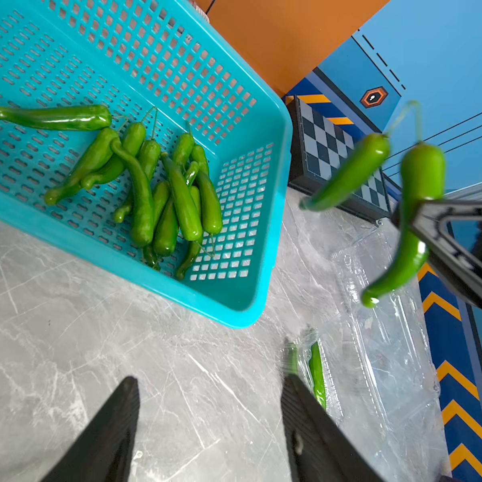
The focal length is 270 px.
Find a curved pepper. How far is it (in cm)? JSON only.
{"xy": [97, 154], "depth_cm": 26.2}
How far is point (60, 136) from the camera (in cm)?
27.0
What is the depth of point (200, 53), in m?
0.29
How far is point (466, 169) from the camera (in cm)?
67.2
